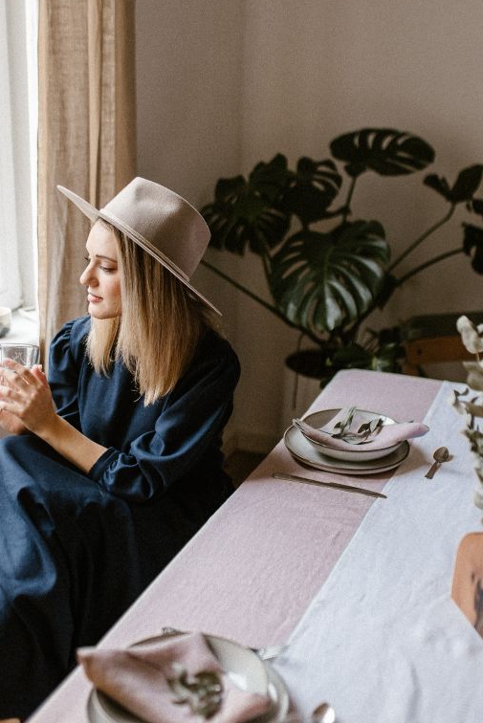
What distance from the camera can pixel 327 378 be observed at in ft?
9.27

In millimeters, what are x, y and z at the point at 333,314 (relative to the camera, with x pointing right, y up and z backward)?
(249, 128, -2495)

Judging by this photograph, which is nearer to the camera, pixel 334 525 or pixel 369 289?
pixel 334 525

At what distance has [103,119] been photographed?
2.19 m

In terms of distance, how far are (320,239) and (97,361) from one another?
44.6 inches

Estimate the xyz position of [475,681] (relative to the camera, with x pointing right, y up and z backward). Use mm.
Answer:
(264, -360, -1041)

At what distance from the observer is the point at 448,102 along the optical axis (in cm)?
310

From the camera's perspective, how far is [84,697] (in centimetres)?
97

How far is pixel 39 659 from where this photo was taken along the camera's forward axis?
58.1 inches

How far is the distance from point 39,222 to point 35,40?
421 mm

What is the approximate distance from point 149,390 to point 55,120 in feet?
2.46

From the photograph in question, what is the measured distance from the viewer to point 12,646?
1.45 m

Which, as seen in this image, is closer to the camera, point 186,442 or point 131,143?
point 186,442

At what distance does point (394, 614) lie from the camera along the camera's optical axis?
1.16 meters

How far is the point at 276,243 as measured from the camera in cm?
295

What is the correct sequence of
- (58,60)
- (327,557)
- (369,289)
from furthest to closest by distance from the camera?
(369,289)
(58,60)
(327,557)

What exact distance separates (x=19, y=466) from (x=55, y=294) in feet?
2.07

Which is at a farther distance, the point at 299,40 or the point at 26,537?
the point at 299,40

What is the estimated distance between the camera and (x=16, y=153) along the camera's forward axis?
2388 mm

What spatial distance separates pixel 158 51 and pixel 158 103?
15 cm

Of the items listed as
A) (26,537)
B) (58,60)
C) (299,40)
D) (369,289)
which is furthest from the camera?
(299,40)

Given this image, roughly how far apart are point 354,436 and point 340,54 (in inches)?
77.1

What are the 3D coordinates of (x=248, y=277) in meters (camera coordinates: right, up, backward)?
(0.03, 0.31, -3.45)
